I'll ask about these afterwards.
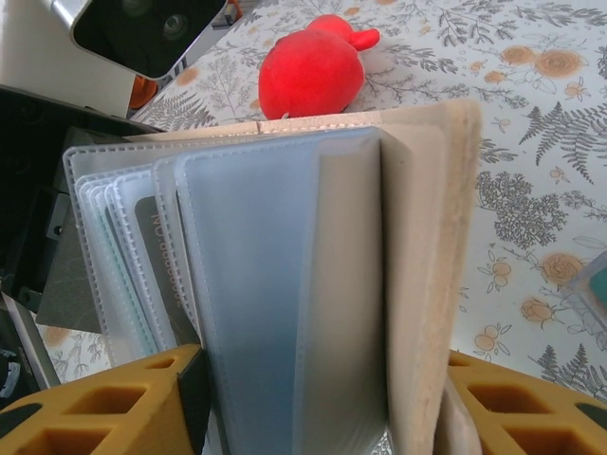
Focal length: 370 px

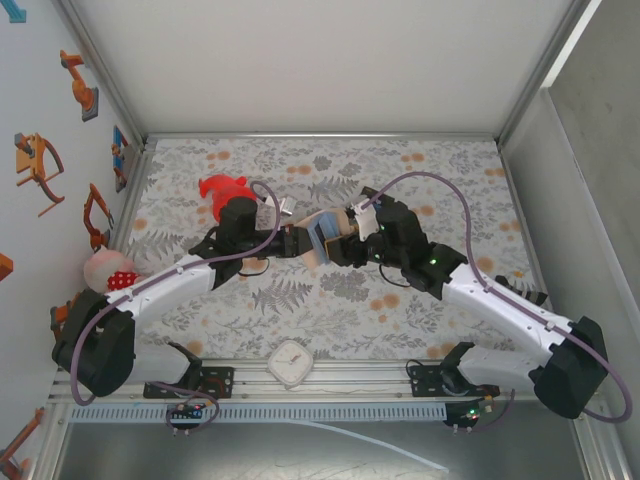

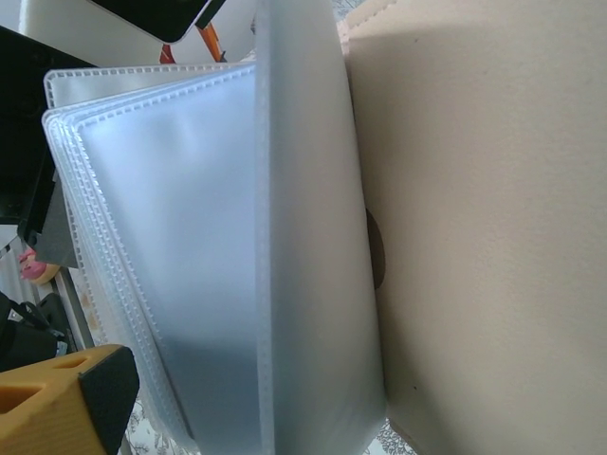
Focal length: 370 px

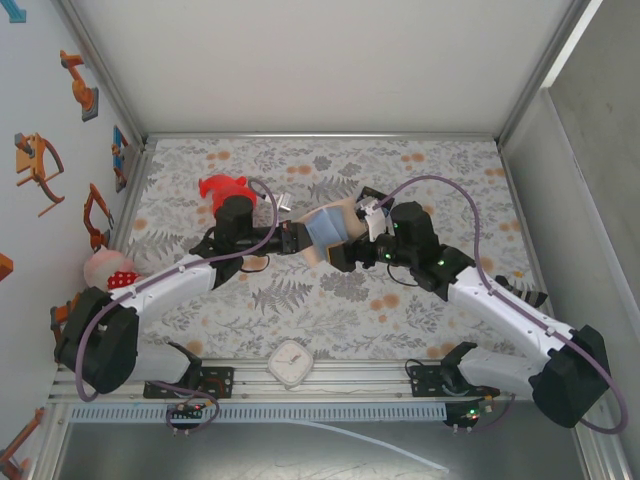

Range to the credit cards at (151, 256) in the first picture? Approximately 3.5 inches
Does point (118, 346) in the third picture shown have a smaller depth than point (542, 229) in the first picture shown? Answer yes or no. Yes
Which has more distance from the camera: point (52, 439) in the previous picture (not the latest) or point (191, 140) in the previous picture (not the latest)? Point (191, 140) in the previous picture (not the latest)
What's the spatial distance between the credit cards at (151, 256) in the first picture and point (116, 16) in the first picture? Approximately 2.9 inches
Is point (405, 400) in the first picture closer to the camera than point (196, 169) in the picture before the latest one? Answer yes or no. Yes
